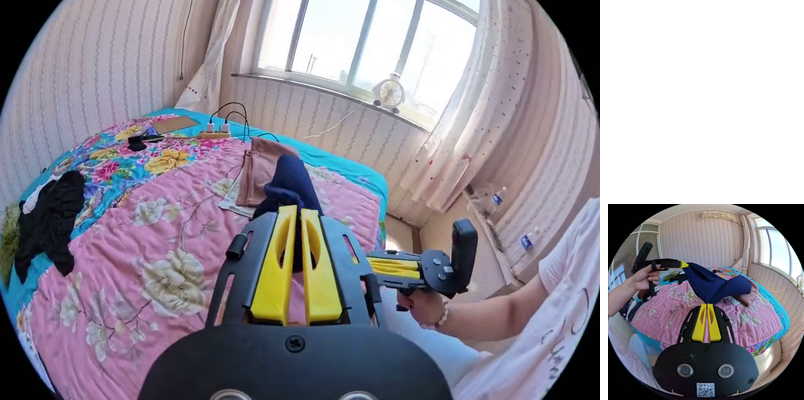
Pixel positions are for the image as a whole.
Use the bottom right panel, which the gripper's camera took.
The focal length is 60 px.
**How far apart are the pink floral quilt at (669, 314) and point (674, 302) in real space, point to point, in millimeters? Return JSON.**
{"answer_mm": 132}

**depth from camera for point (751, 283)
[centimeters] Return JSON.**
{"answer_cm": 40.3}

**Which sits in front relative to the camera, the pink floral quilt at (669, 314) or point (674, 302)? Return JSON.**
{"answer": "pink floral quilt at (669, 314)"}

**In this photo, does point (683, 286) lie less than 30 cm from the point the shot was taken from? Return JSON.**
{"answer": false}

